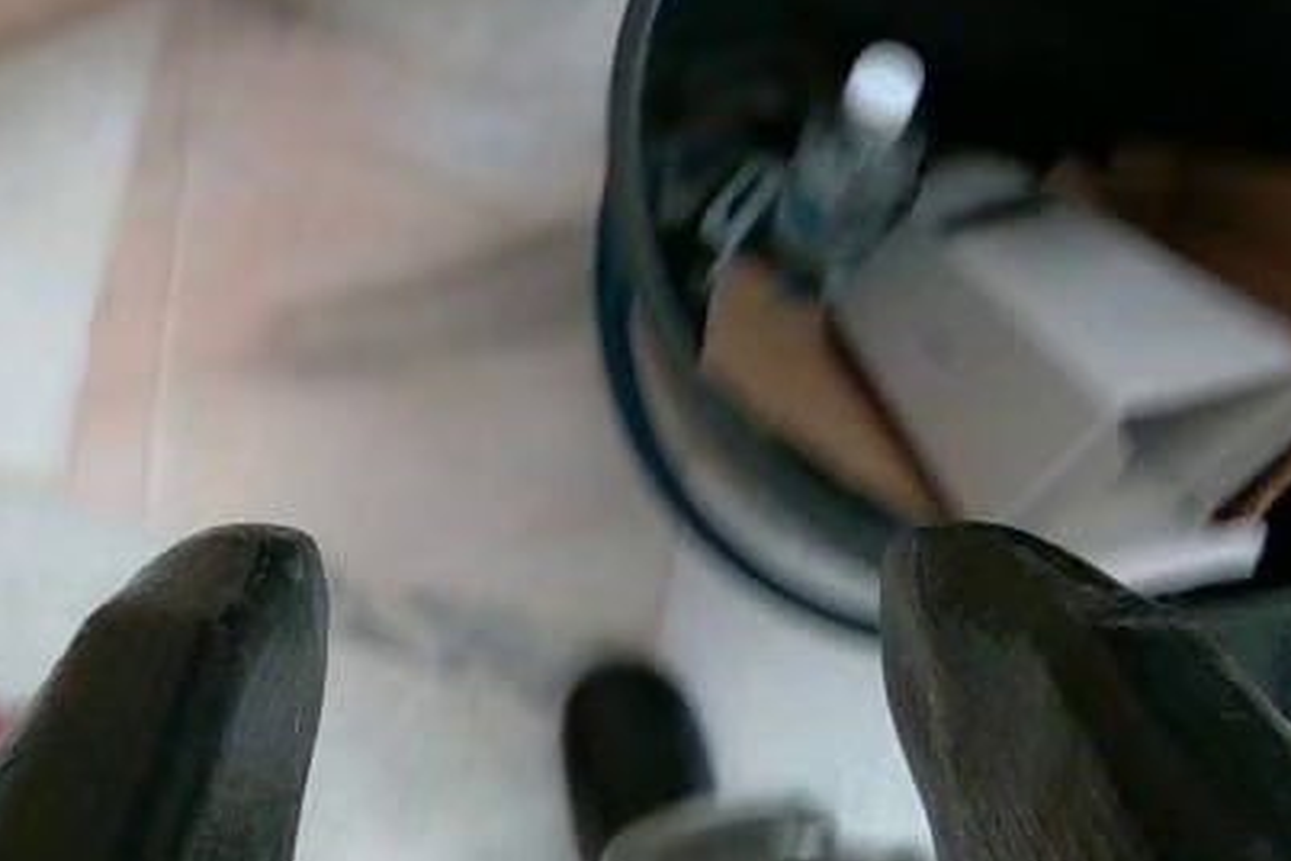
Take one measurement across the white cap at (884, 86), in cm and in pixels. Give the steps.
Actual size: about 3.6 cm
Opposite edges: (869, 133), (898, 45)
Apparent size = sqrt((898 - 869)^2 + (133 - 45)^2) = 93 px
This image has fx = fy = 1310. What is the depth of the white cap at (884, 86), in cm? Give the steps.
Depth = focal length * actual size / apparent size = 1310 * 3.6 / 93 = 50.7 cm
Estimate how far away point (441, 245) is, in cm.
65.3
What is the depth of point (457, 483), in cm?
63.7
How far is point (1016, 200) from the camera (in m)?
0.555
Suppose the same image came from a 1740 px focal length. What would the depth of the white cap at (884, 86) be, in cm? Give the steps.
Depth = focal length * actual size / apparent size = 1740 * 3.6 / 93 = 67.4 cm
